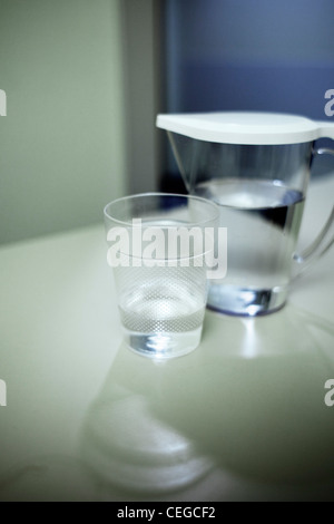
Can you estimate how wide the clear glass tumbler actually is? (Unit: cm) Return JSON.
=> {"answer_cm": 7}
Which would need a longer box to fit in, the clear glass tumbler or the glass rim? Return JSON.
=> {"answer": "clear glass tumbler"}
